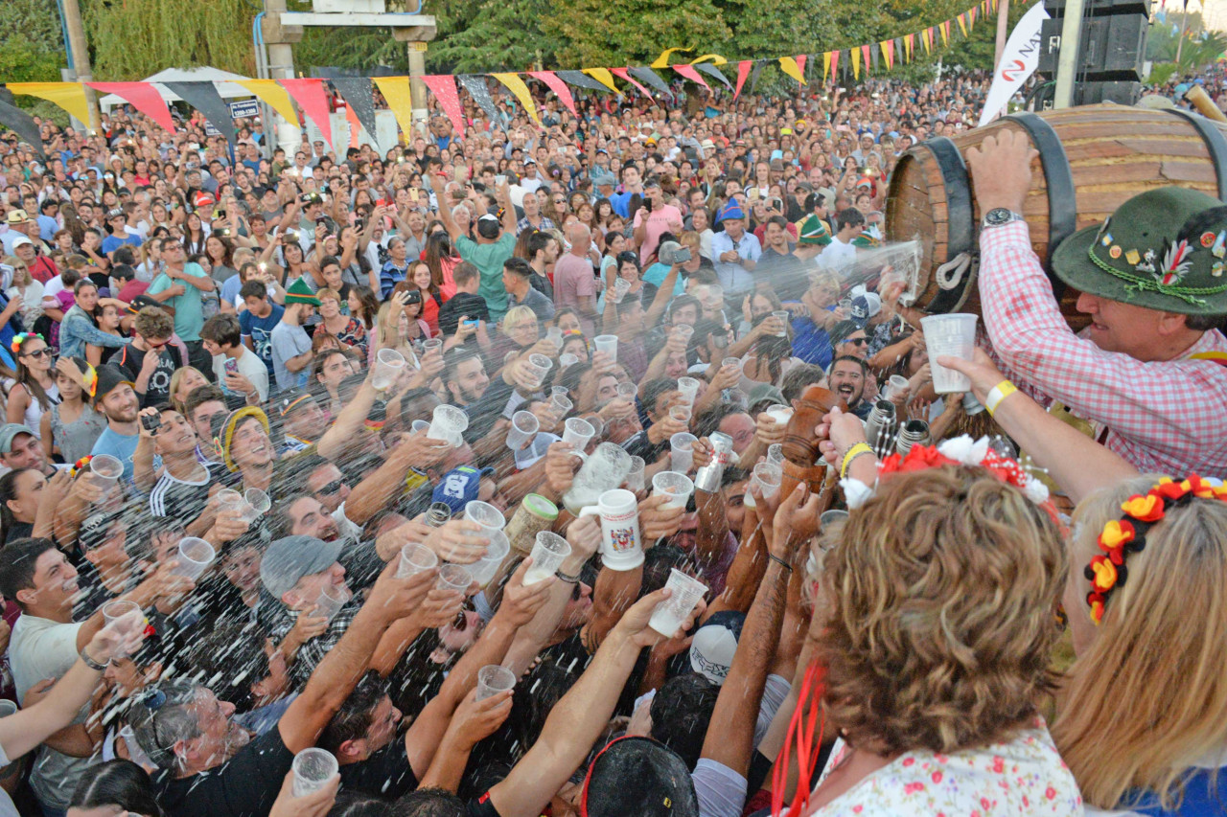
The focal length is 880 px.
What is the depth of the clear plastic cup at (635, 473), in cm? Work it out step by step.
Endpoints: (642, 457), (632, 492)
Physical span ≈ 16.6 cm
Span in pixels = √((642 - 632)² + (492 - 457)²) = 36 px
Distance = focal length × physical span / span in pixels = 880 × 16.6 / 36 = 405.8 cm
